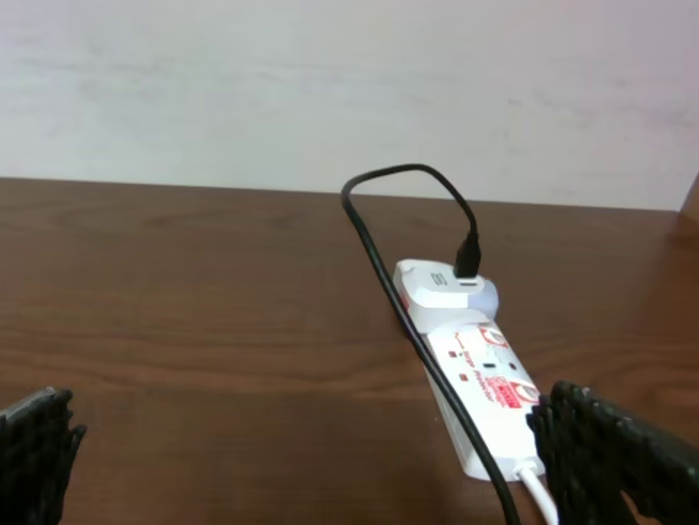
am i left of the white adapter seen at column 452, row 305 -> yep
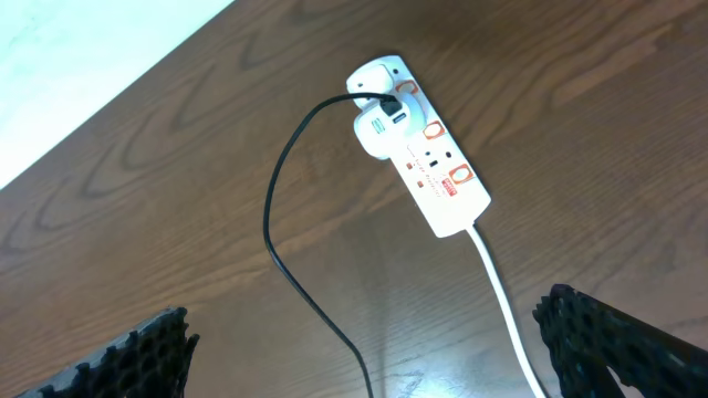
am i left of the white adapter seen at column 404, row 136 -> yep
